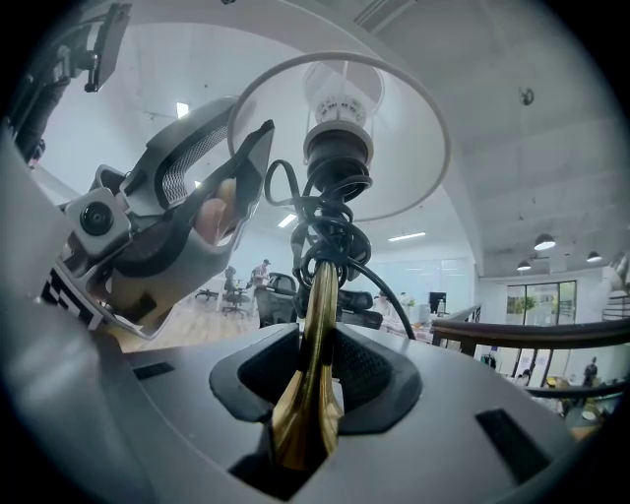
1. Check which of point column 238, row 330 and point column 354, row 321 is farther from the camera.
point column 238, row 330
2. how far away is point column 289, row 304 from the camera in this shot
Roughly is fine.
117cm
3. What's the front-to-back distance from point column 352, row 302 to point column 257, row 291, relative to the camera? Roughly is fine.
28cm
